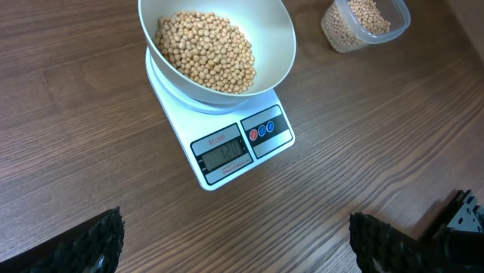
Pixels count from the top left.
### Is the scale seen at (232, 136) on the left or right of the gripper as seen in the photo?
Aligning the TCP with the scale requires a shift to the left.

### How far apart are the fingertips and the white bowl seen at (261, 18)?
The straight-line distance between the gripper tips and the white bowl is 28.1 cm.

### If the end effector travels 10 cm straight along where it's pointed, does it stop short of the scale?
Yes

